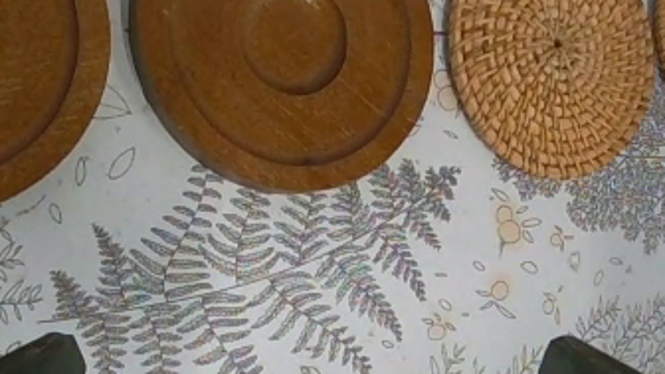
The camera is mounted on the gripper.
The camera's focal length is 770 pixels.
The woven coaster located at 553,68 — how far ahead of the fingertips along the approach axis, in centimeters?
17.8
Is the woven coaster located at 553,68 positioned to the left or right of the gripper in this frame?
right
